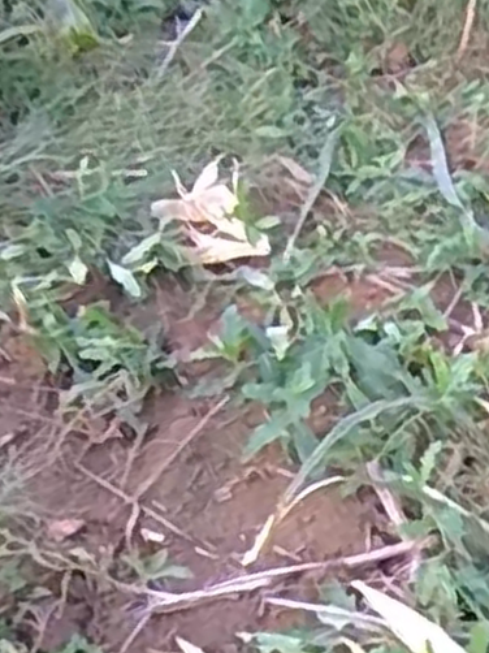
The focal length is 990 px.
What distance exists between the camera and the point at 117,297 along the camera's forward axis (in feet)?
5.058

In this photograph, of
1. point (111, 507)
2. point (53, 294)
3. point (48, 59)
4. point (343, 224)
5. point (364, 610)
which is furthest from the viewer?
point (48, 59)

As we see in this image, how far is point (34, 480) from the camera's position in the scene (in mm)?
1252

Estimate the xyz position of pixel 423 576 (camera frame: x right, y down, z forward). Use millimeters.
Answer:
(196, 277, 1060)

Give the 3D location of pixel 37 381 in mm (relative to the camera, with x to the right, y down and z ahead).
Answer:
(-278, 77, 1385)

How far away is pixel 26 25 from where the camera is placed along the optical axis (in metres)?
1.853

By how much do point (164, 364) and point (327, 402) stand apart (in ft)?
0.794

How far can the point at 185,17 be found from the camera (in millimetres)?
2142

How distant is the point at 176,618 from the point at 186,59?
4.077 ft

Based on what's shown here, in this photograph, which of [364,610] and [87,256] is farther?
[87,256]

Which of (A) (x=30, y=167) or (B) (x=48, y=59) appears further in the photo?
(B) (x=48, y=59)

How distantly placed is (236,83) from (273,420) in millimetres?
893

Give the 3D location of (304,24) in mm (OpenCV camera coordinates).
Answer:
(137, -661, 2209)

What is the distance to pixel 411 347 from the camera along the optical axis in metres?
1.431

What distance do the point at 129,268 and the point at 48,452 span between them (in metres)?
0.366

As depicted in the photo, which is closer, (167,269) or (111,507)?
(111,507)

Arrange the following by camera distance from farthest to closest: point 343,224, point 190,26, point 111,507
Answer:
point 190,26, point 343,224, point 111,507

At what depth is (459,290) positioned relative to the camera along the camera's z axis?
1.540 m

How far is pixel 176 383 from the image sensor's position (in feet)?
4.635

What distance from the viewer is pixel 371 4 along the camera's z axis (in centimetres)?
221.1

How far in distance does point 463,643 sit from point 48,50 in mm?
1333

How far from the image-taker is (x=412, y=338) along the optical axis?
1.454 metres

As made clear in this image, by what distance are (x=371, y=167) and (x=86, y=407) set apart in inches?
30.93
